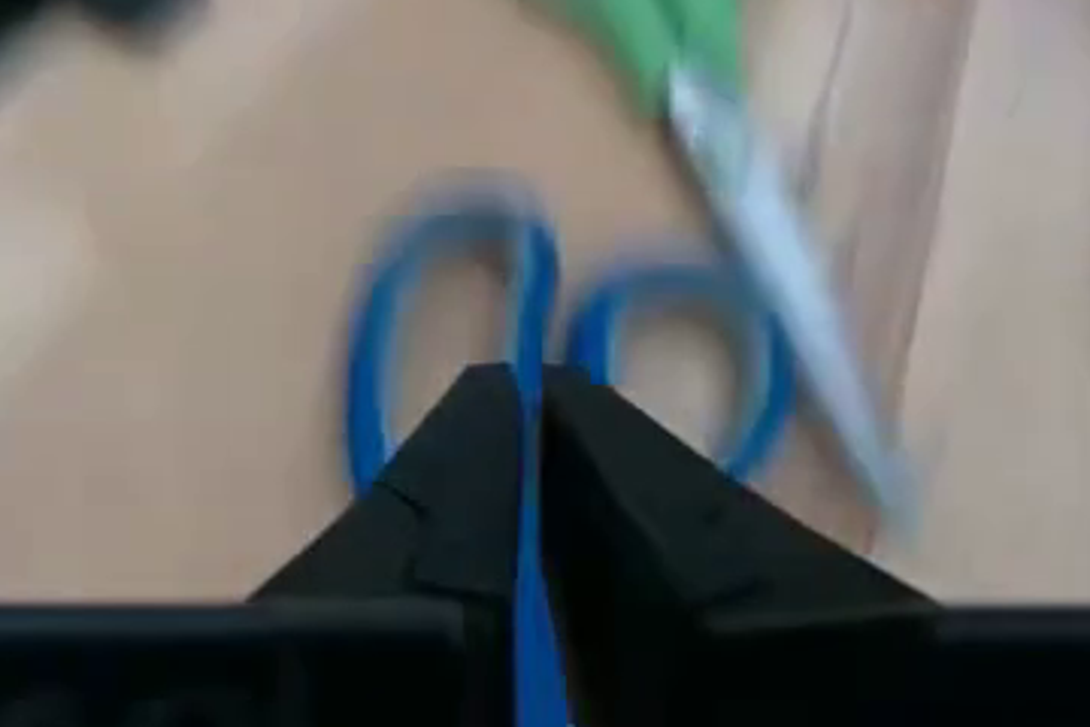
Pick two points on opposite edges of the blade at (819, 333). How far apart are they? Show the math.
Actual size: about 7.8 cm
Edge pixels: (689, 72), (907, 509)
Size in pixels = sqrt((907 - 689)^2 + (509 - 72)^2) = 488 px
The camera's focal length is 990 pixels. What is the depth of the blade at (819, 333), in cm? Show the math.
Distance = focal length * actual size / size in pixels = 990 * 7.8 / 488 = 15.8 cm
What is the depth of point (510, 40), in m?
0.179
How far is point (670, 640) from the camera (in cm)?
6.3
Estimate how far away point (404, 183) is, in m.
0.157
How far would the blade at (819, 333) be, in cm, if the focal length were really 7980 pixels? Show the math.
Distance = focal length * actual size / size in pixels = 7980 * 7.8 / 488 = 127.5 cm
